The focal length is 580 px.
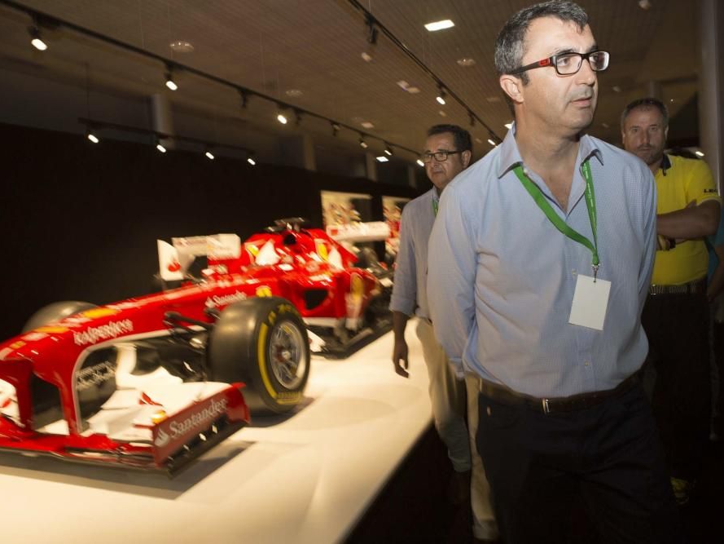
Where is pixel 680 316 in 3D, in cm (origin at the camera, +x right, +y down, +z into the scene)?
(136, 19, 250)

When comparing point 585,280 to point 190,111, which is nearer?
point 585,280

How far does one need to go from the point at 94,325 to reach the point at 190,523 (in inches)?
42.4

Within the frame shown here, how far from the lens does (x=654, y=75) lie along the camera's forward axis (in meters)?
10.7

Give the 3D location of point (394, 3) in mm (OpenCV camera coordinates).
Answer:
(350, -2891, 6264)

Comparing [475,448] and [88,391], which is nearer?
[475,448]

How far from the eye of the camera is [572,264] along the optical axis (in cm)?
139

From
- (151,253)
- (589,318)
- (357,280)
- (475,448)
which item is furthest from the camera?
(151,253)

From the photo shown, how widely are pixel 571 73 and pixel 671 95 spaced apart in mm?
13253

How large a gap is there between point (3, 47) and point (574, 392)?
24.6ft

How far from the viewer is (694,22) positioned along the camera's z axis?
769 cm

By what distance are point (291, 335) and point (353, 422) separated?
2.01ft

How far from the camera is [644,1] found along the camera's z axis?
6512mm

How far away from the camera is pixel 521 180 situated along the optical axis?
1.43 meters

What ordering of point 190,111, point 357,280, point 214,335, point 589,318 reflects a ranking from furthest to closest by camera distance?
point 190,111 → point 357,280 → point 214,335 → point 589,318

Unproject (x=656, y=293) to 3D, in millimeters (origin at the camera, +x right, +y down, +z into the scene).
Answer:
(1273, 91, 2525)

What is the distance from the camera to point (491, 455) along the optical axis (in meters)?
1.49

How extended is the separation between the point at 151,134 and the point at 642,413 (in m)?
8.98

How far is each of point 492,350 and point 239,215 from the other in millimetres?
9217

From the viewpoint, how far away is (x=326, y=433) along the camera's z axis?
8.89ft

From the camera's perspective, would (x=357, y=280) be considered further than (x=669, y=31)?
No

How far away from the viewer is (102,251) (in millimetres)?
7051

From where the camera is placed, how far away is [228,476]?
7.66ft
